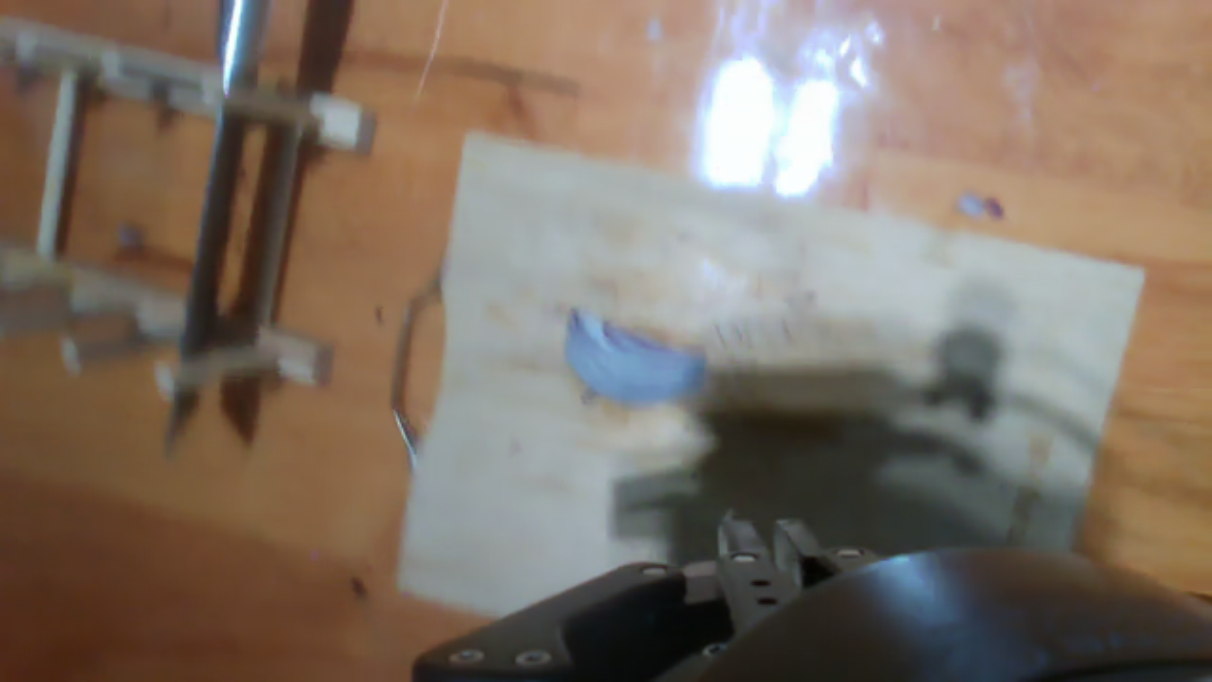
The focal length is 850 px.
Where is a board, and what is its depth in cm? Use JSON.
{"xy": [911, 343], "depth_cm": 41.6}
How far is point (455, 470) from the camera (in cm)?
46.1
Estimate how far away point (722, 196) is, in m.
0.42
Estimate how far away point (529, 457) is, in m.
0.45
